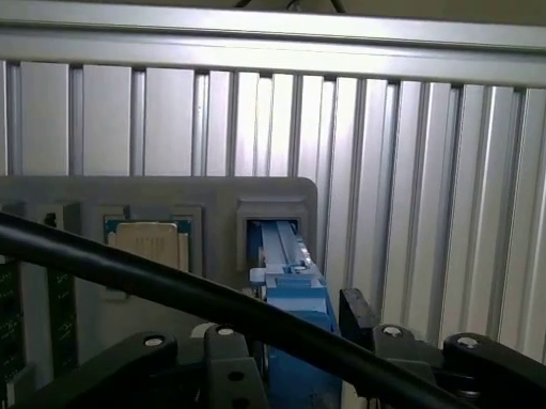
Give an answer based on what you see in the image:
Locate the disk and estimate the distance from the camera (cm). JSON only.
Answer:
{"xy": [295, 293], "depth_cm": 11.6}

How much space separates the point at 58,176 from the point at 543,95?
0.31 meters

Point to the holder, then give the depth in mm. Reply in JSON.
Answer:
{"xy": [151, 193], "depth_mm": 257}

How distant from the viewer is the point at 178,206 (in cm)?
25.5

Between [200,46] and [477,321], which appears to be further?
[477,321]

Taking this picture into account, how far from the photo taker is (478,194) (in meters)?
0.27

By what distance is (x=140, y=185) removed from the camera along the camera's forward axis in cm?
25.8

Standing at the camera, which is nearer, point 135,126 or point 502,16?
point 135,126

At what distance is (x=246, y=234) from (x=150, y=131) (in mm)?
90

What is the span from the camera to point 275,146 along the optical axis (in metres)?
0.27

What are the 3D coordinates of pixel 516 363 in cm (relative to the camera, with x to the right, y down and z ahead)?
(5.5, 3.6, 9.6)

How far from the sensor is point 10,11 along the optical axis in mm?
249

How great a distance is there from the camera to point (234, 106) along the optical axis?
0.26 metres

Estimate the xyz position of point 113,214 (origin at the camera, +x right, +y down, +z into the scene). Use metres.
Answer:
(-0.097, 0.006, 0.254)

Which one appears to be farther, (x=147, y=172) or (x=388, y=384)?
(x=147, y=172)

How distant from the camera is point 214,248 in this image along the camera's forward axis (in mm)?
260

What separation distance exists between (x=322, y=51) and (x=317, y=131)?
50mm

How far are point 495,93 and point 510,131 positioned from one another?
2.7 cm

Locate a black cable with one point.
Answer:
(140,273)

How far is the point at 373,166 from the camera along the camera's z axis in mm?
268
